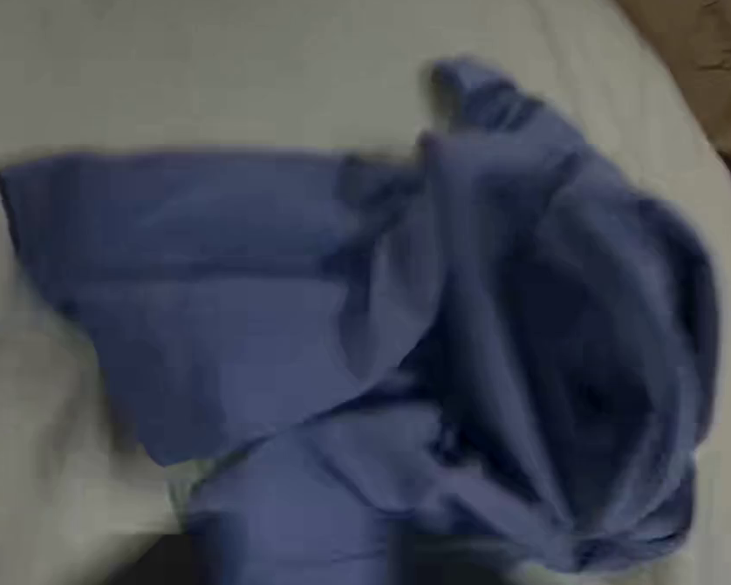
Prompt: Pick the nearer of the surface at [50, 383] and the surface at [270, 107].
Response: The surface at [50, 383]

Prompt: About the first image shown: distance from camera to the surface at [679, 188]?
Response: 479 mm

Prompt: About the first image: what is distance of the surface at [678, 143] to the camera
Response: 551 mm

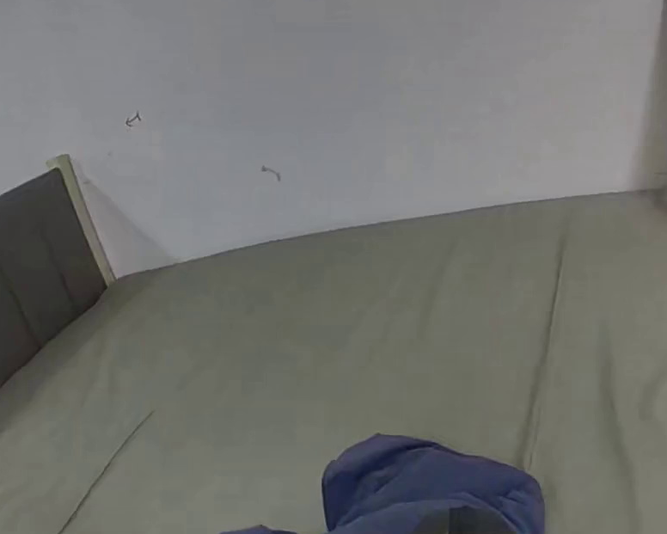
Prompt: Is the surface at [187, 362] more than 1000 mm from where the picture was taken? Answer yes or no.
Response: No

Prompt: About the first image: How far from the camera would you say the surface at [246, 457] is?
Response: 168 mm

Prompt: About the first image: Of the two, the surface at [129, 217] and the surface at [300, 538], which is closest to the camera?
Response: The surface at [300, 538]

